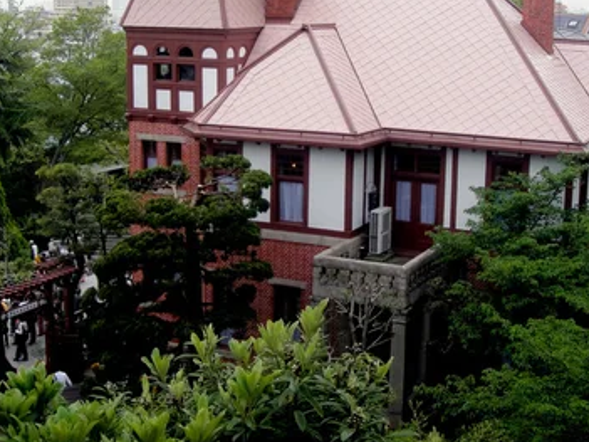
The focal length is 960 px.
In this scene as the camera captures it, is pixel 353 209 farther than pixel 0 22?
No

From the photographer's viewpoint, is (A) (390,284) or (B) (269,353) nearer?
(B) (269,353)

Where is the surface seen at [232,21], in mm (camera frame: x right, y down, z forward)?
(-1633, -5247, 24887)

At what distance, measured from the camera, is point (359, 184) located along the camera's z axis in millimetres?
22826

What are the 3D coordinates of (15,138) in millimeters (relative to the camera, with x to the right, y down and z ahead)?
(-6184, -1829, 21219)

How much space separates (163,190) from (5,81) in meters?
5.73

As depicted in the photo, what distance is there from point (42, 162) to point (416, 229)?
67.0ft

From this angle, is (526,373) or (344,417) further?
(526,373)

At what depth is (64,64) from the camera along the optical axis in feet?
129

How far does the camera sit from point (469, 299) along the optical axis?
2051cm

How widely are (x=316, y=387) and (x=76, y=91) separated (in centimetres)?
3309

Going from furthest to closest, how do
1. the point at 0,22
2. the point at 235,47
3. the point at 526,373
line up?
the point at 0,22 > the point at 235,47 > the point at 526,373

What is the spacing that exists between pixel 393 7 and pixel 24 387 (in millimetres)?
19045

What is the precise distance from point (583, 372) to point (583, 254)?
19.4 ft

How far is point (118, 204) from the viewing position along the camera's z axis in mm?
18195

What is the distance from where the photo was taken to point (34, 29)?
41919 millimetres

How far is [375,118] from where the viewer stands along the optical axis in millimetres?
23328

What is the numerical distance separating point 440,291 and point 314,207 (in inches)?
141

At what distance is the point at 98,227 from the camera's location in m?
25.4

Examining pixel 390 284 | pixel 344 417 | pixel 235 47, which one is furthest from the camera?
pixel 235 47

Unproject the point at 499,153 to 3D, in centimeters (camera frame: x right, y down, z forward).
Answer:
(483, -158, 2242)

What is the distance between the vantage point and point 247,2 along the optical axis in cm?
2583

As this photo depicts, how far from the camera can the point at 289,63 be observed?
77.8 ft
